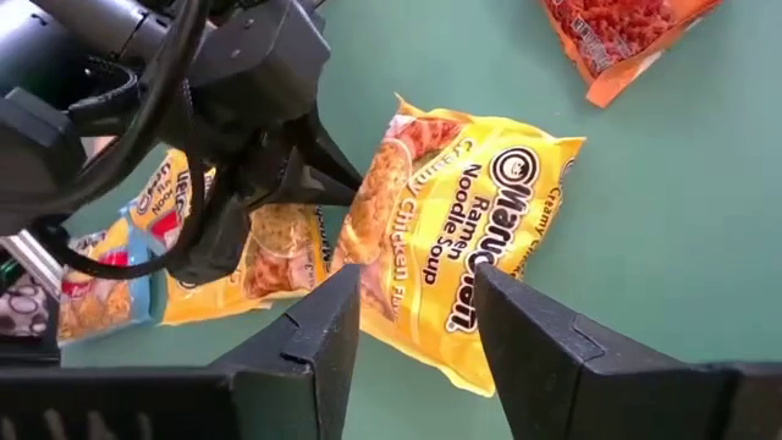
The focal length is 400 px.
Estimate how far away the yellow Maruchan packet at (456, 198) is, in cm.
21.3
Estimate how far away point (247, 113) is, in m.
0.188
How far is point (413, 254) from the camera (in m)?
0.208
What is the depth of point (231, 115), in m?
0.192
